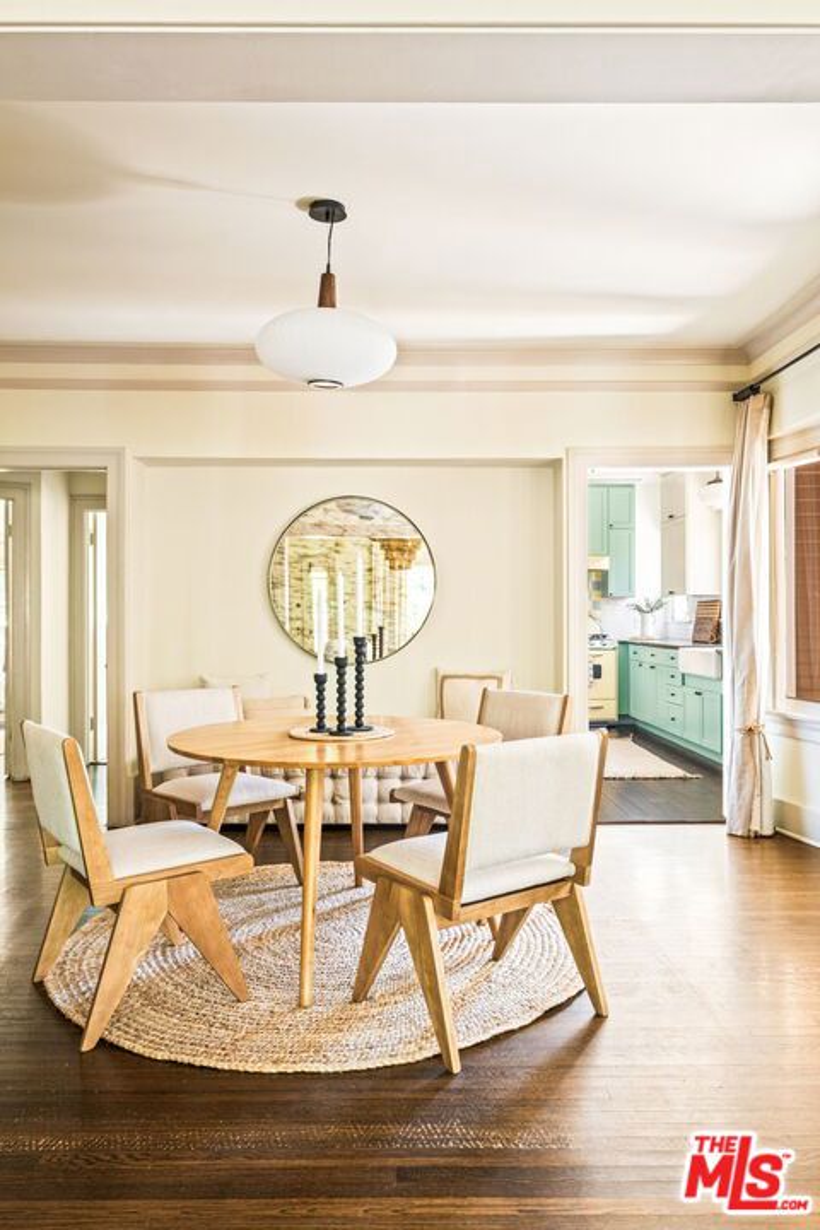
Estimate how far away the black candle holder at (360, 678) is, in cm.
298.2
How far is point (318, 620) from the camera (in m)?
2.744
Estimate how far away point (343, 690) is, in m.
2.855
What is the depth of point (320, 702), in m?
2.932
